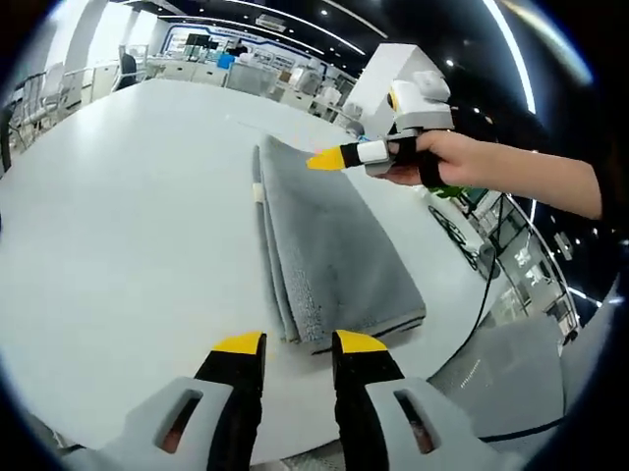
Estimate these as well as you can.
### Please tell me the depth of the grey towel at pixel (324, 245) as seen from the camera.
Roughly 21.4 centimeters.

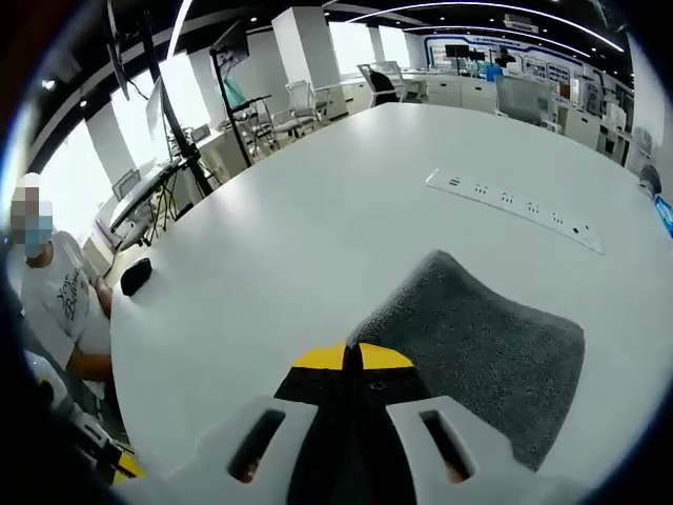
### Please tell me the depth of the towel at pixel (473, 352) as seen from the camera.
Roughly 13.1 centimeters.

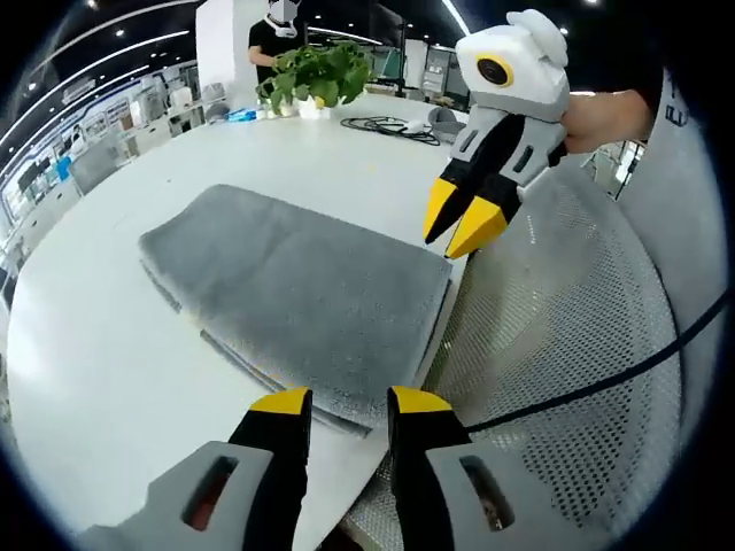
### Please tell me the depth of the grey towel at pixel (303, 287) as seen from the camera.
Roughly 21.0 centimeters.

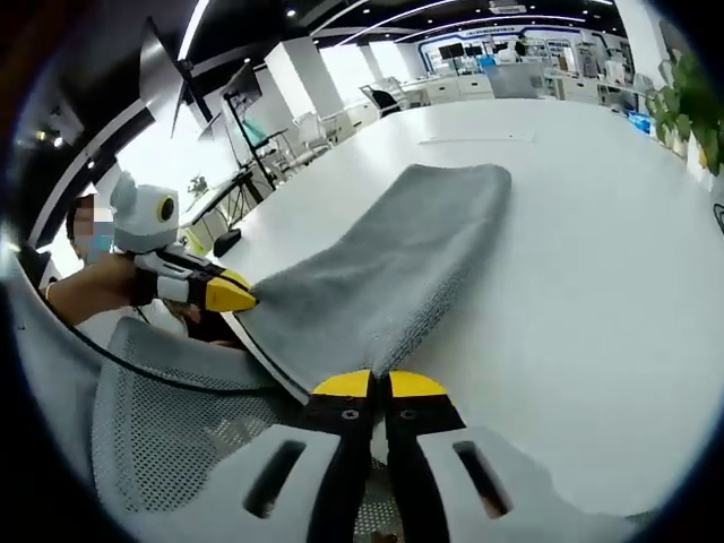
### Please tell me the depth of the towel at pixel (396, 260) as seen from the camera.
Roughly 23.7 centimeters.

